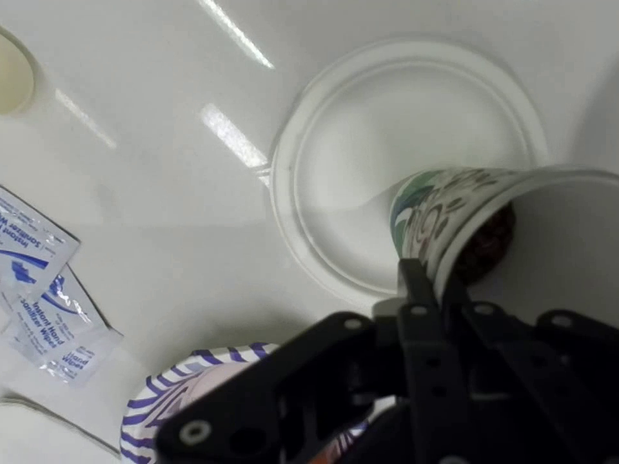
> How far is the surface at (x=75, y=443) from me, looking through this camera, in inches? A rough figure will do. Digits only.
13
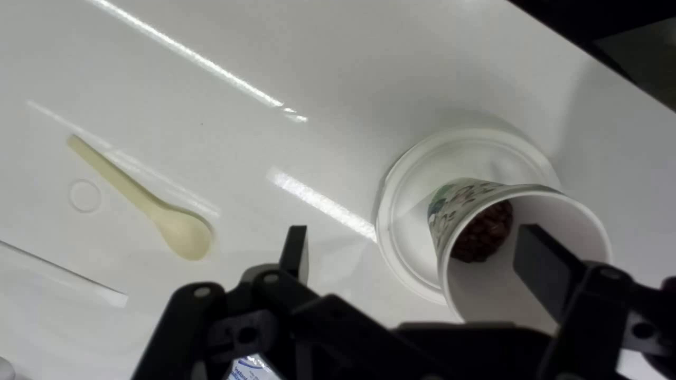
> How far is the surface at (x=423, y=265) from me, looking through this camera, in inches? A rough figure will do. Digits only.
13
